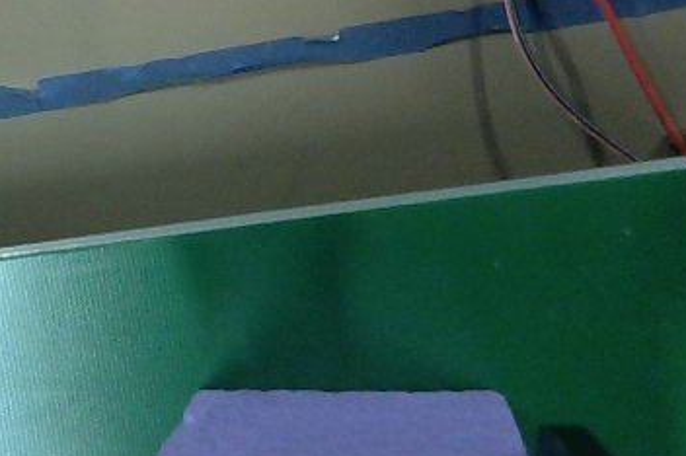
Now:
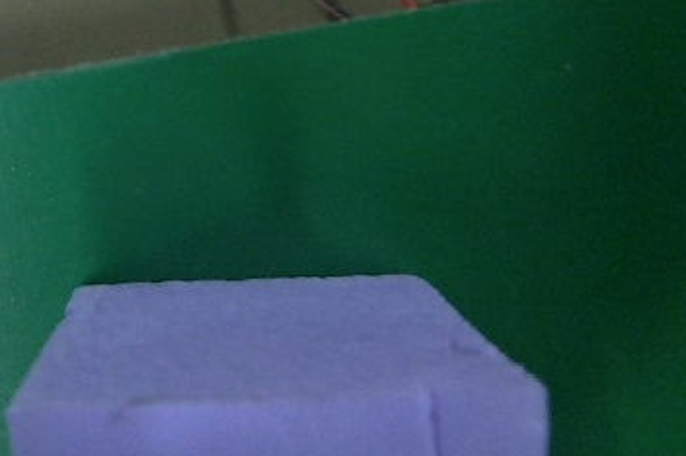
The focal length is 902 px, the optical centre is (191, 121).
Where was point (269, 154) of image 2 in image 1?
[565, 283]
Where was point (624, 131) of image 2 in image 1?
out of view
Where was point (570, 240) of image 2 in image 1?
out of view
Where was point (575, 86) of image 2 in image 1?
out of view
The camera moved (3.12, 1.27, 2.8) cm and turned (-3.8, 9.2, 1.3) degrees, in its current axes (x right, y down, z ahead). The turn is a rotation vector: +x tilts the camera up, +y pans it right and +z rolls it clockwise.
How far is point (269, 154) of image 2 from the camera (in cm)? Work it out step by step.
Same point in image 1: (565, 283)
Lens distortion: small
Without the rotation = (565, 283) rotated by (3.8, -9.2, -1.3) degrees = (405, 209)
Shift in x = 405 − 269 = 136 px
Pixels from centre = 405 − 191 = 214 px
Depth = (focal length × move right − pixels from centre × move ahead) / shift = (902 × 3.12 − 214 × 2.8) / 136 = (2814.24 − 599.2) / 136 = 2215.04 / 136 = 16.3 cm
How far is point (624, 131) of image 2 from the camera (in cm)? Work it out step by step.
Same point in image 1: out of view, so can't triangulate
Estimated depth ≈ 16.3 cm
